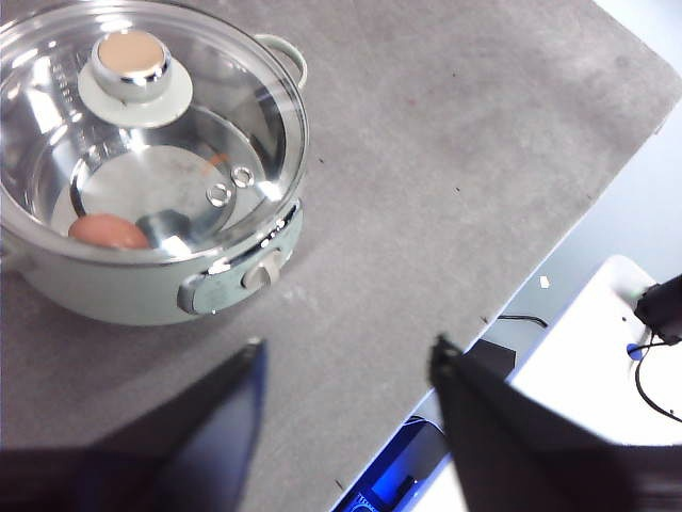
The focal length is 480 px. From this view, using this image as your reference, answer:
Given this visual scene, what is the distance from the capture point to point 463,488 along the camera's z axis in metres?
0.110

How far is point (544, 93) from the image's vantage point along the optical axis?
68.8 cm

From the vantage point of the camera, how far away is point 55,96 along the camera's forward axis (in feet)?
1.223

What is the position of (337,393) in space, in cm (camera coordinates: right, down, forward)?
(-1.0, 12.4, 43.8)

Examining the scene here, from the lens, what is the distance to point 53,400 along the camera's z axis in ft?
1.261

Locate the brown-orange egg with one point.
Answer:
[110, 230]

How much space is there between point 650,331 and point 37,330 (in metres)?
0.601

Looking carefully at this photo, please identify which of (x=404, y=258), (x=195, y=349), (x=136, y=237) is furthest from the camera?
(x=404, y=258)

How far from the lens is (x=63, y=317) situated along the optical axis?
0.413m

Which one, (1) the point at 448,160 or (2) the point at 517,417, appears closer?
(2) the point at 517,417

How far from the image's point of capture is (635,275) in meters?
0.564

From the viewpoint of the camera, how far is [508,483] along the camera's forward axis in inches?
3.43

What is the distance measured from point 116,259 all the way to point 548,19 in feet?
2.482

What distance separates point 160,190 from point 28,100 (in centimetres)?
12.2

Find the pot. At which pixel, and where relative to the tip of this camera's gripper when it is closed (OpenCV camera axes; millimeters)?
(150,289), offset (-135, -4, 199)

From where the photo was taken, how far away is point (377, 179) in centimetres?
55.5

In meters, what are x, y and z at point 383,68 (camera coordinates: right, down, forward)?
(0.045, -0.246, 0.635)

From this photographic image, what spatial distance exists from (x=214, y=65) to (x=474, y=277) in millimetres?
332

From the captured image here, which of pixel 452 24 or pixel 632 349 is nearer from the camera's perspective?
pixel 632 349
